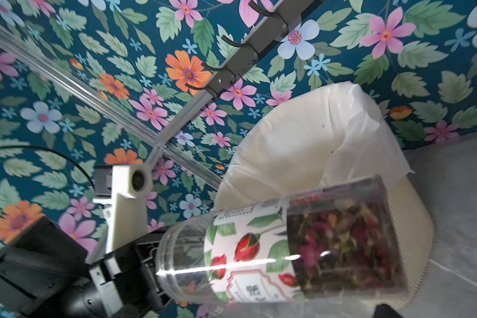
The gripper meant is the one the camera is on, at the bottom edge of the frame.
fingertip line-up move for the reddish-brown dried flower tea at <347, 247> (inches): right by 1.9 / up by 0.2
